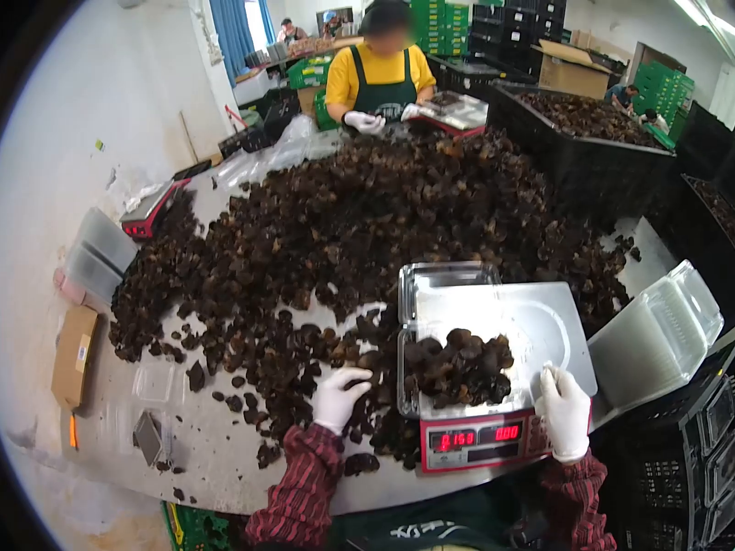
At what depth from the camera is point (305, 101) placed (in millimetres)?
2462

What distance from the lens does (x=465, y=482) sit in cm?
36.6

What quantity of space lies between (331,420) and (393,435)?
12.2 cm

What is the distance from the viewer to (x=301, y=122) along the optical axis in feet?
7.711

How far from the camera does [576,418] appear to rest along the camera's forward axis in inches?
9.21

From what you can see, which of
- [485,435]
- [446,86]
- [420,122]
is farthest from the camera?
[446,86]

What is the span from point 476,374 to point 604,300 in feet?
1.320

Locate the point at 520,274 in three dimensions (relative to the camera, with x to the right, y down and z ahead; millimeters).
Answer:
(305, -4, 508)

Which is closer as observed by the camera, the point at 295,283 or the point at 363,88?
the point at 295,283

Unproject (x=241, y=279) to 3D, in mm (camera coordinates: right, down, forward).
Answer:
(-305, 7, 633)

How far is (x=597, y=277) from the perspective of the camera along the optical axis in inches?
19.91

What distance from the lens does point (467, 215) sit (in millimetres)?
533

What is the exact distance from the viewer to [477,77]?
0.969m

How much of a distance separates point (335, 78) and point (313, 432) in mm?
1203

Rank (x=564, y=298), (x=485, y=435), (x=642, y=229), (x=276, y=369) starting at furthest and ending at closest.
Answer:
(x=642, y=229) > (x=276, y=369) > (x=564, y=298) > (x=485, y=435)

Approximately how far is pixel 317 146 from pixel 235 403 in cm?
92.7

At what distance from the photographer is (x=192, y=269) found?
71.9cm

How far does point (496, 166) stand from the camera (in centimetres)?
50.8

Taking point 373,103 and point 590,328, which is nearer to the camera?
point 590,328

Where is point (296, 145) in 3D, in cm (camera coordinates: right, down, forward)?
(-30.0, -52.5, 103.6)

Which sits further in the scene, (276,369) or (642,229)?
(642,229)

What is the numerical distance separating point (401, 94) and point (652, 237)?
1.128 m

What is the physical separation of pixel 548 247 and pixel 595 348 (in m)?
0.235
